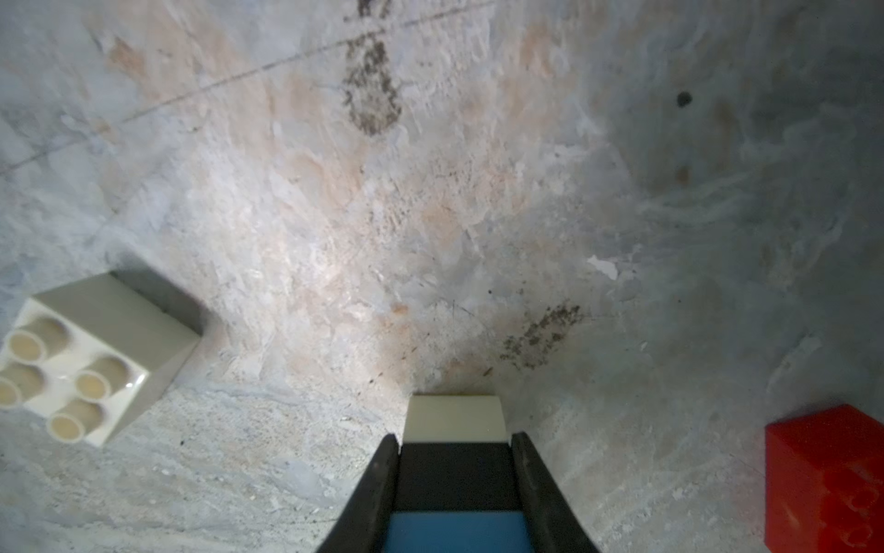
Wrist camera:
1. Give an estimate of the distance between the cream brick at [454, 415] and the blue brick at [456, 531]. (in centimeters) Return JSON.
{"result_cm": 3.3}
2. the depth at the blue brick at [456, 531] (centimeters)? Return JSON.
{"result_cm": 6.7}
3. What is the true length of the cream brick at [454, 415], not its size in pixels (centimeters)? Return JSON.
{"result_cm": 3.1}
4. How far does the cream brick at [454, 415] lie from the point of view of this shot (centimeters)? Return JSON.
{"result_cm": 9.9}
